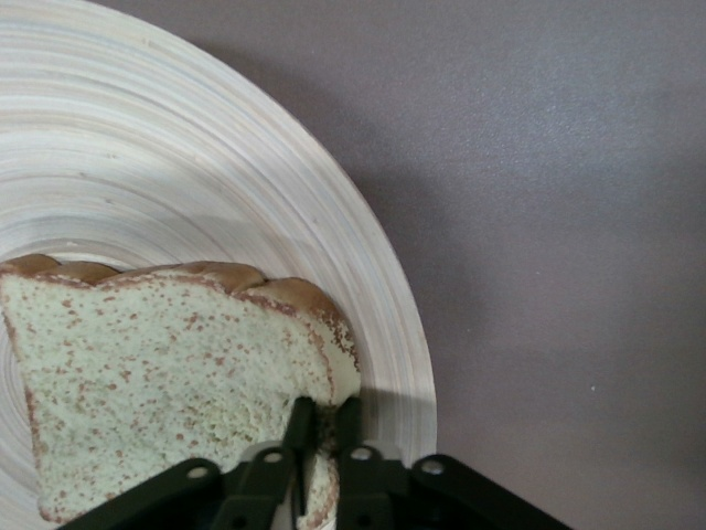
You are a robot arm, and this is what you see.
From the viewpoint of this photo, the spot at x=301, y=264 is 15.4 cm away.
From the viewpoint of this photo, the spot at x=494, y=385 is 19.6 cm away.
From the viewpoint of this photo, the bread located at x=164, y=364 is 15.8 cm away.
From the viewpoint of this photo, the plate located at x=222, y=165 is 14.7 cm away.
